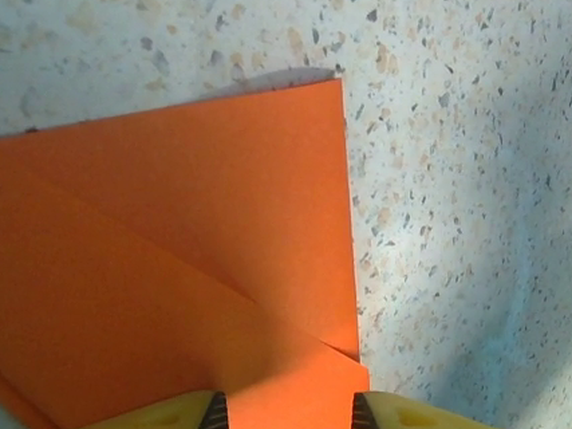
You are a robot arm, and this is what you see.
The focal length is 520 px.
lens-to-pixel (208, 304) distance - 86 mm
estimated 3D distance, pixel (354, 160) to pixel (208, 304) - 43 mm
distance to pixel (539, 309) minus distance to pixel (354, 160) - 84 mm
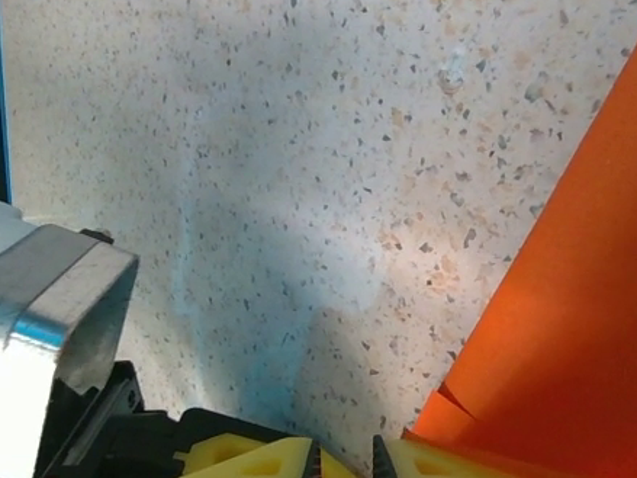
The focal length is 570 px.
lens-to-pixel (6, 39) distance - 449 mm
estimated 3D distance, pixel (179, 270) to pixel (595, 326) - 185 mm
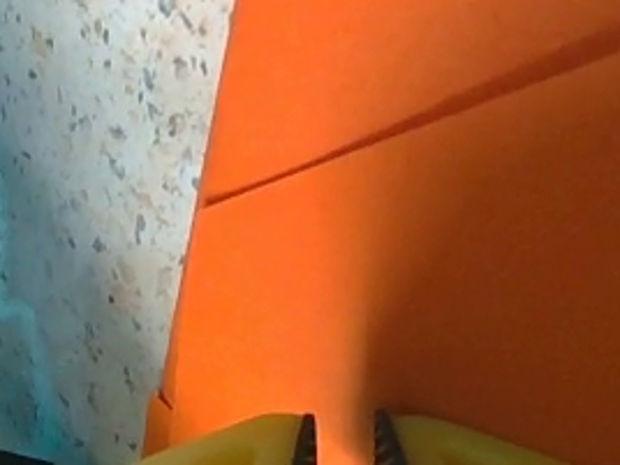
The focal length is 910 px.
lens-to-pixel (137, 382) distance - 143 mm
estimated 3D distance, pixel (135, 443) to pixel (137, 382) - 11 mm
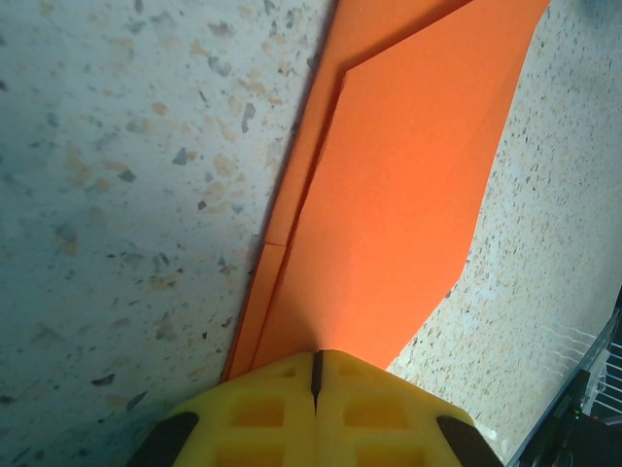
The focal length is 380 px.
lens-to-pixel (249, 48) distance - 63 mm
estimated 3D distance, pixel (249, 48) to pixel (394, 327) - 89 mm
